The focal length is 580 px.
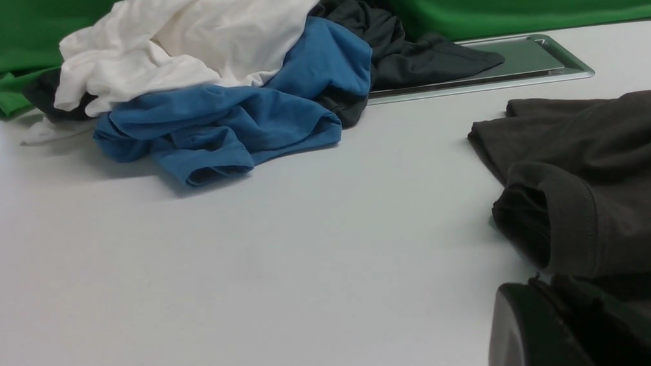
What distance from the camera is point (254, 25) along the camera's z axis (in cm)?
50.6

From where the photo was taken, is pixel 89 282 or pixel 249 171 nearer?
pixel 89 282

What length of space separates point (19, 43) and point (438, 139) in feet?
1.39

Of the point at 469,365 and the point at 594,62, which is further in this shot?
the point at 594,62

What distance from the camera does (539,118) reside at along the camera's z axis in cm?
47.1

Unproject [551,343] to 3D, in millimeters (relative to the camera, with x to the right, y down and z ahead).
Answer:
(36, 26, 95)

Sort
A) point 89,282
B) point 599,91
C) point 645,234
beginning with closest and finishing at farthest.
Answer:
1. point 645,234
2. point 89,282
3. point 599,91

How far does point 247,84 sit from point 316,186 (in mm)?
132

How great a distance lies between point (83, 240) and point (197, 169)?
9.3cm

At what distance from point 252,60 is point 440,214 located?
9.00 inches

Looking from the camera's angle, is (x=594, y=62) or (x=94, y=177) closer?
(x=94, y=177)

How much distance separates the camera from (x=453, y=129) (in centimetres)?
49.3

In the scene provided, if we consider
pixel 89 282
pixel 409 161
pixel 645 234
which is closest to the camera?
pixel 645 234

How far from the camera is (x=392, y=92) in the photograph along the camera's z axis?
55.7 centimetres

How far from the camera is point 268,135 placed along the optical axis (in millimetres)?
467

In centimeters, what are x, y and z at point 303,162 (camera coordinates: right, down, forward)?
(-1.8, -1.7, 46.6)

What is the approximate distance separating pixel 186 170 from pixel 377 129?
0.17 m

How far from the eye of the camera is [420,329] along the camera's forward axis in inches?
12.30

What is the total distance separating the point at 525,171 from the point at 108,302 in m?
0.26

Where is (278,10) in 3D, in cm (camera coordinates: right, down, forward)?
(-4.1, -15.1, 51.2)

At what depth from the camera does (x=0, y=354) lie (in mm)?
319

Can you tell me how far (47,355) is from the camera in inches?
12.47

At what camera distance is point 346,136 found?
0.50 meters
